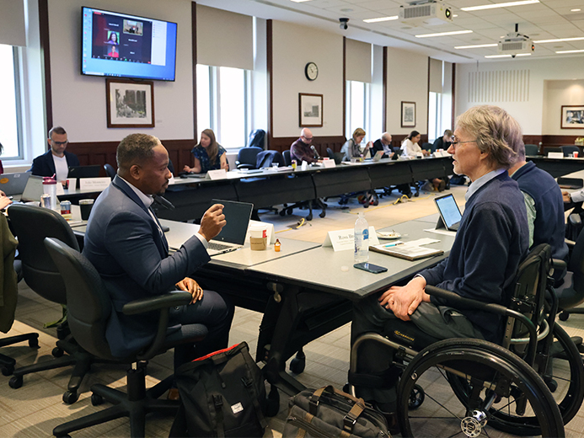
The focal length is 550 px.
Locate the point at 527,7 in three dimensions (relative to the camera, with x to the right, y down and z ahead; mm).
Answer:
(3767, -3395, 8726)

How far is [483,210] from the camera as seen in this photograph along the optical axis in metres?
1.93

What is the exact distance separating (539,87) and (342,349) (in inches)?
585

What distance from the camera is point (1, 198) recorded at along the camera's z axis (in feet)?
12.1

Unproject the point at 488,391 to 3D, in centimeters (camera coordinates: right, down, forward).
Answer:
(73, 64, 203)

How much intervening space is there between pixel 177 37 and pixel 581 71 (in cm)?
1178

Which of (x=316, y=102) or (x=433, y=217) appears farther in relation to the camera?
(x=316, y=102)

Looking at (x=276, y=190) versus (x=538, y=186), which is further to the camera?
(x=276, y=190)

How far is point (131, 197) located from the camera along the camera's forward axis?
2244 mm

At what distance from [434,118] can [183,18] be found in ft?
33.2

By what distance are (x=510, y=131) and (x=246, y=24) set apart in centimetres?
852

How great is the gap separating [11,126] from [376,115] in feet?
28.5

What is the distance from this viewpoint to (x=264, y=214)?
324 inches

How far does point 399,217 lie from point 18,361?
5.86 meters

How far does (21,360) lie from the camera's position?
3158mm

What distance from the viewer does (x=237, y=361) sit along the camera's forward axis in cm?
230

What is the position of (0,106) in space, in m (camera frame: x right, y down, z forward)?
(-3.78, -1.46, 7.12)

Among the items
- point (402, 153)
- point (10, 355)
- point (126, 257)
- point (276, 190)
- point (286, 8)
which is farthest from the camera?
point (402, 153)

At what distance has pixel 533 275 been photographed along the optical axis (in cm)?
191

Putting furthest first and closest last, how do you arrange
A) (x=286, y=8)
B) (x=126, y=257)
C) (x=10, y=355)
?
(x=286, y=8) → (x=10, y=355) → (x=126, y=257)

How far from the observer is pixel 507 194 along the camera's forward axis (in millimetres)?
1992

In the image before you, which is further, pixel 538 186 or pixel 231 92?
pixel 231 92

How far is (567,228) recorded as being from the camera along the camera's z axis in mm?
4971
